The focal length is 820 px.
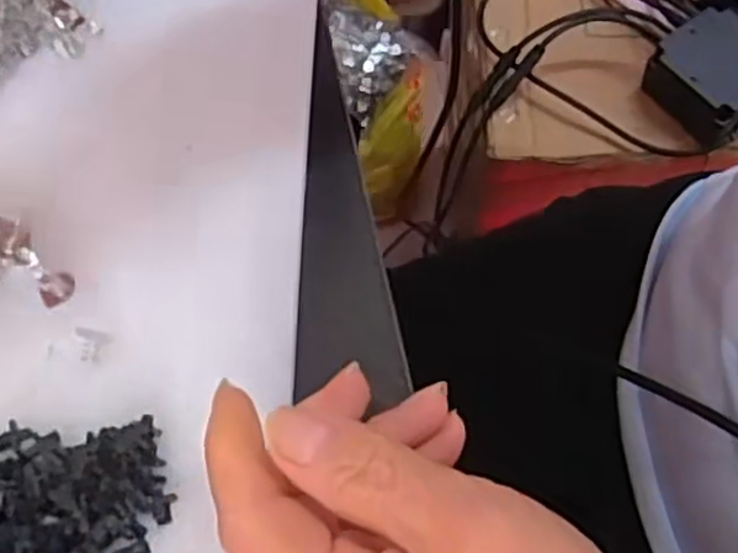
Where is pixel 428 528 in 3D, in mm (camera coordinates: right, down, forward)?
(14, 58, 194)

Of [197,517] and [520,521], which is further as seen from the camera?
[197,517]

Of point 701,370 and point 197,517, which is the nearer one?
point 197,517

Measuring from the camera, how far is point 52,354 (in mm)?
279

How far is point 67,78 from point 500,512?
22.9 cm

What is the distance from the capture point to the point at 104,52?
0.32 m

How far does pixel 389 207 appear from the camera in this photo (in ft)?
3.51

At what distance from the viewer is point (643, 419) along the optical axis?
38.6cm

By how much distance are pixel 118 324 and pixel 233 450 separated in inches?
3.26

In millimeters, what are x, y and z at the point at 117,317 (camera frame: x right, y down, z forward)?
(-83, 13, 284)

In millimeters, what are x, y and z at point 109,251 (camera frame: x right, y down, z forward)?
(-88, -9, 290)

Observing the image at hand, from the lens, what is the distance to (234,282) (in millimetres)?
288

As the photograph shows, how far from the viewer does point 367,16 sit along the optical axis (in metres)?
1.06

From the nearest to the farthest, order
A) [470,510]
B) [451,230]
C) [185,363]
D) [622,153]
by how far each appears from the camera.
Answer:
[470,510] < [185,363] < [622,153] < [451,230]

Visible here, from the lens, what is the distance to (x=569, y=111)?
0.61 meters

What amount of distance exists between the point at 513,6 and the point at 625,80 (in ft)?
0.37

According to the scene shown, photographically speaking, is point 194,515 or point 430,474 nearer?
point 430,474

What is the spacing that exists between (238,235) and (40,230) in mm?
69

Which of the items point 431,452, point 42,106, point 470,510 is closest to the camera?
point 470,510

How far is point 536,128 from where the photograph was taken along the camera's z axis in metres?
0.62

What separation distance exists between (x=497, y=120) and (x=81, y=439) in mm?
432

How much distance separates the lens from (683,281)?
374mm

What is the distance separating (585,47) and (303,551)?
21.41 inches
